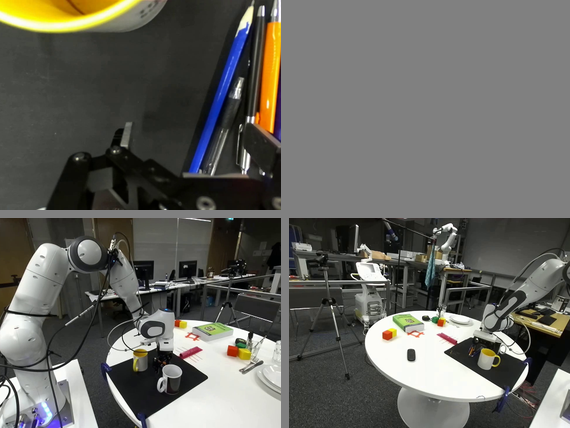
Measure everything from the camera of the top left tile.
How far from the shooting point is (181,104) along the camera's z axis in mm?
163

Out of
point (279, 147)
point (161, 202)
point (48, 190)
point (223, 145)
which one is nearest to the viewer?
point (161, 202)

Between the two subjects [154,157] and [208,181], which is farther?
[154,157]

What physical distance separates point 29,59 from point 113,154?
0.106 meters

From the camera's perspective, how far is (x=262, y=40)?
5.36 inches

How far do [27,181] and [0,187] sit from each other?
0.030 meters

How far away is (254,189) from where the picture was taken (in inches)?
3.16

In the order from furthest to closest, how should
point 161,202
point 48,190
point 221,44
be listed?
1. point 48,190
2. point 221,44
3. point 161,202

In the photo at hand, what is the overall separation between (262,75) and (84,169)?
0.452ft

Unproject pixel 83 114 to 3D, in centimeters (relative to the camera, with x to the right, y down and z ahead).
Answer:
(-4.8, 0.8, 17.2)

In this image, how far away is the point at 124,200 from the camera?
10.9 cm

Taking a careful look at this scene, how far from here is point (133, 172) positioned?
3.62 inches

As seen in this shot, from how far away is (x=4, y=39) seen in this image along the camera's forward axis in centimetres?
15.5

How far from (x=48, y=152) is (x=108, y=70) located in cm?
9.8

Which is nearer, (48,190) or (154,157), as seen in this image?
(154,157)

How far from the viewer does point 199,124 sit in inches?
6.58

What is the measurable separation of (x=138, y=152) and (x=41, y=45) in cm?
11.7

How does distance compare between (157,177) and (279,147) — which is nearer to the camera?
(157,177)

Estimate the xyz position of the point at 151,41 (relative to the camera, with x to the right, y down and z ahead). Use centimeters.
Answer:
(0.9, -4.7, 14.8)

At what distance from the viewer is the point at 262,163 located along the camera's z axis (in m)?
0.127

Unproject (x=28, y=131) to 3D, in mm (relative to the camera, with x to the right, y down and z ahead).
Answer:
(-98, 23, 181)

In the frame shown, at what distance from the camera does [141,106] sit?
0.544 ft

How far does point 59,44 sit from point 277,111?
17.6 centimetres
